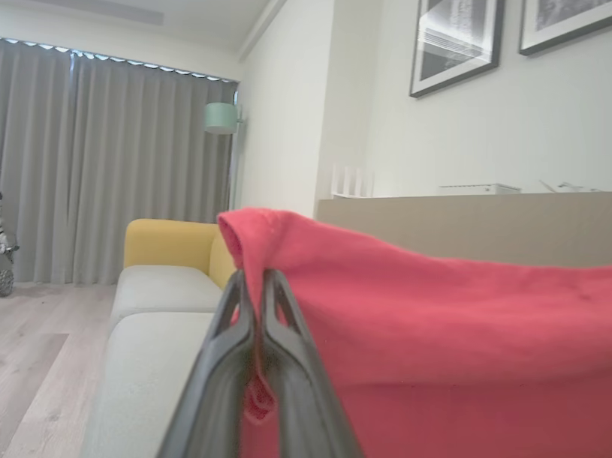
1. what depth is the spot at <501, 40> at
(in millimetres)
1350
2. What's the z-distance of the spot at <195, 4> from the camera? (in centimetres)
290.0
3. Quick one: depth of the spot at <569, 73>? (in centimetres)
113.6
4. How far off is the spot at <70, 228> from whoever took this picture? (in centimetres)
309.5
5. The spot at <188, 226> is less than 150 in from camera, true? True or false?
True
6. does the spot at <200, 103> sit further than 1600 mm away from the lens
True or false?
True
